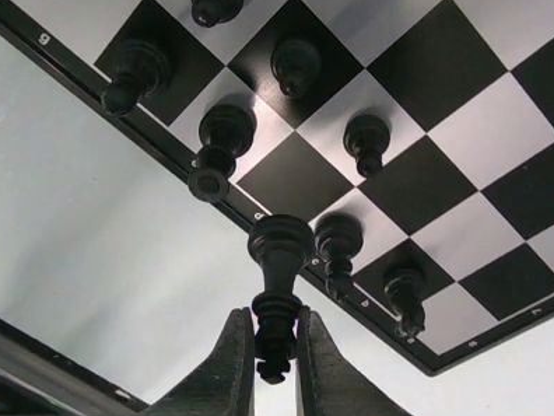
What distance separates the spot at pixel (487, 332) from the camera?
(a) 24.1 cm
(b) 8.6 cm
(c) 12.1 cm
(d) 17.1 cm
(a)
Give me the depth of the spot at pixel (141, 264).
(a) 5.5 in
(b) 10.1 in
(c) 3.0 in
(b)
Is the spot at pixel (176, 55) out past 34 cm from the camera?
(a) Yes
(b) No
(b)
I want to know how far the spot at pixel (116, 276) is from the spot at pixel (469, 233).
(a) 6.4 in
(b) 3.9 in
(a)
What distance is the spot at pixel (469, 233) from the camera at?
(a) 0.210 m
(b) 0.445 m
(a)
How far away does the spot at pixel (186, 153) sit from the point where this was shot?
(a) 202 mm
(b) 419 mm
(a)
